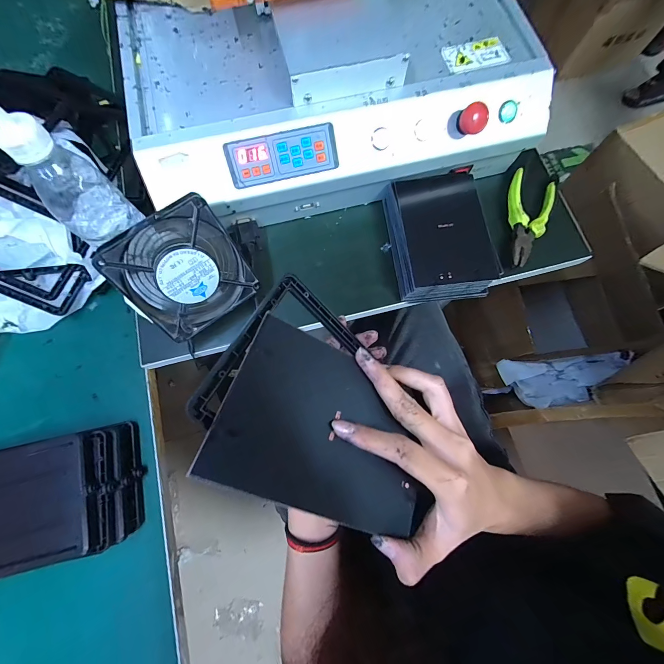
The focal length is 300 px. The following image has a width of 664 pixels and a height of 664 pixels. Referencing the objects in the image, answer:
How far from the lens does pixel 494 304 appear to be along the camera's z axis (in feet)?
2.08

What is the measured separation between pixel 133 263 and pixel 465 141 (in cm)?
38.0

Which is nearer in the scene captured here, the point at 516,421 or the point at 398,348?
the point at 398,348

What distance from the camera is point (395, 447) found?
18.3 cm

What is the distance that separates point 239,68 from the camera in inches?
12.83

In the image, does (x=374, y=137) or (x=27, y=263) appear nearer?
(x=374, y=137)

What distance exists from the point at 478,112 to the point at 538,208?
7.06 inches

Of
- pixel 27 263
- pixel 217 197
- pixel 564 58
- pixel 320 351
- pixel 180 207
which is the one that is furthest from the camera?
pixel 564 58

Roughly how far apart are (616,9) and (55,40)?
1946mm

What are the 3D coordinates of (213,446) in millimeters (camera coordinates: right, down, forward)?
(-64, 62, 162)

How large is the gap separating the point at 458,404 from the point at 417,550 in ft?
1.11

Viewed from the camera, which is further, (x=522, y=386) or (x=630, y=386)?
(x=522, y=386)

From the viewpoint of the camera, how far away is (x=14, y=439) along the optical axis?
1.175 feet

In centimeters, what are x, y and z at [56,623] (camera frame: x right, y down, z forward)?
(-33.0, 34.9, 35.9)

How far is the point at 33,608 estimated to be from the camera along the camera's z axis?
34.8 centimetres

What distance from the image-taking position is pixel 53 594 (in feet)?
1.20

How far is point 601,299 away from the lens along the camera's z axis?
734 mm

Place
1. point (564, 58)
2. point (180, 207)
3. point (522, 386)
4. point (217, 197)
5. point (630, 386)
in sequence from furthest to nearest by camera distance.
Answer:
point (564, 58) > point (522, 386) > point (630, 386) > point (217, 197) > point (180, 207)

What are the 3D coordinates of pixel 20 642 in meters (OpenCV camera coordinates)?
(-0.345, 0.343, 0.332)

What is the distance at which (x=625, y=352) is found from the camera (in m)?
0.54

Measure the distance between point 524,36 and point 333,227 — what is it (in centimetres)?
29.7

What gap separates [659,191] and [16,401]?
1.20m

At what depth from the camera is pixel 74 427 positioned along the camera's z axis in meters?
0.36
